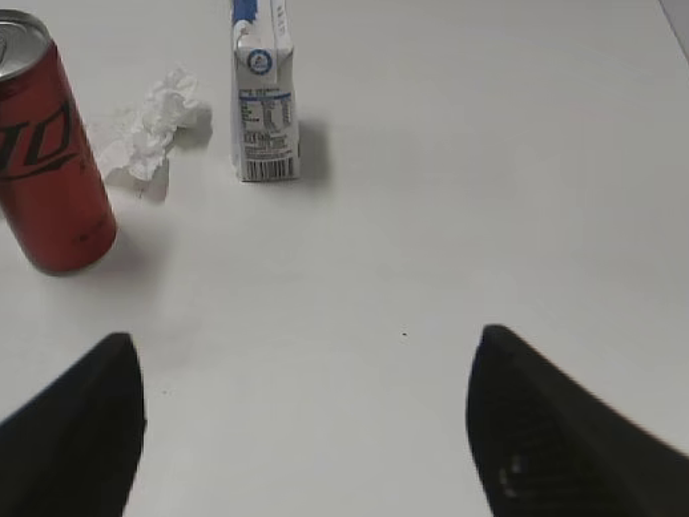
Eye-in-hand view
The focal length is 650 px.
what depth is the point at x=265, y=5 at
38 centimeters.
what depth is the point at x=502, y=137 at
47 centimeters.
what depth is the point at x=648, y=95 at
50 centimeters.
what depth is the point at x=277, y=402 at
33 centimeters.
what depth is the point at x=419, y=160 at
45 centimeters.
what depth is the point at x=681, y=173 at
45 centimeters.
